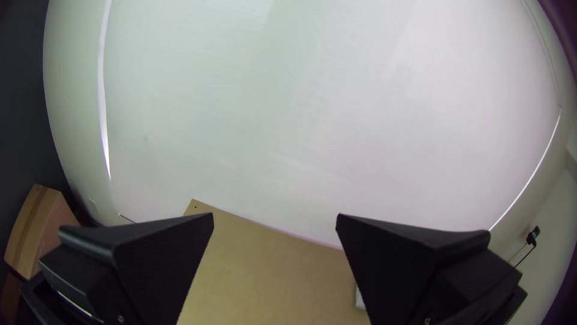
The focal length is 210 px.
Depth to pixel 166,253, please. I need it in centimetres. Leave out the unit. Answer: 6.1
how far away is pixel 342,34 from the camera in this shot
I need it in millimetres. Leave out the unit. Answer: 338
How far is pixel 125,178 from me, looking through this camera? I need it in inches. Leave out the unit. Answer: 25.3
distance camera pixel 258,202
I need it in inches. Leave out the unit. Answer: 24.2
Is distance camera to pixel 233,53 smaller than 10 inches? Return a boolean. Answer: false
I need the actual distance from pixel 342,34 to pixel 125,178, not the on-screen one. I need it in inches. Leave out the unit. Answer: 32.8
